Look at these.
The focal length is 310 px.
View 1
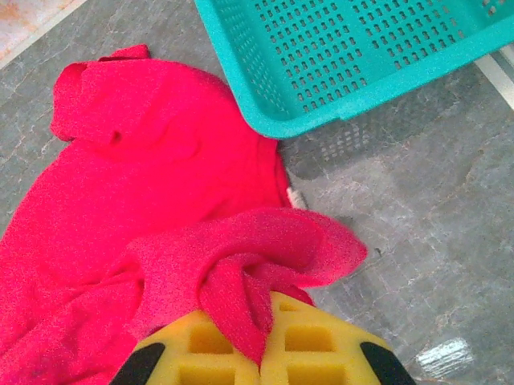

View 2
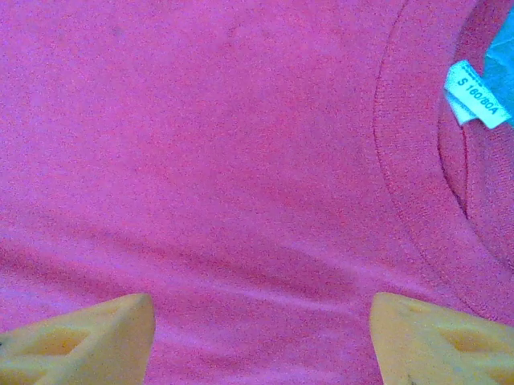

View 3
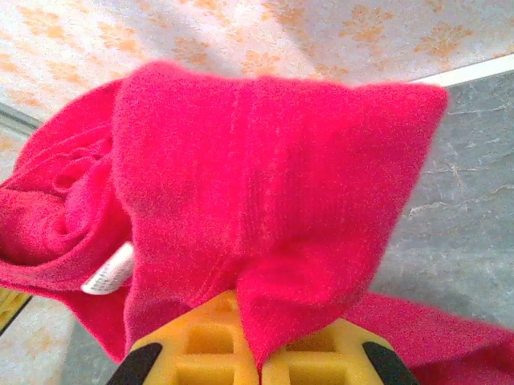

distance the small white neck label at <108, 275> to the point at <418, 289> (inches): 12.2
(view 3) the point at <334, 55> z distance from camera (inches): 15.7
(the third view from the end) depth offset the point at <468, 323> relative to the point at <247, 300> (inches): 7.6
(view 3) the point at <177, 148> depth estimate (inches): 2.4
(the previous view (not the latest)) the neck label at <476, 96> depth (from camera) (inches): 4.7
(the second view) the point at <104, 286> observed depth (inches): 6.3
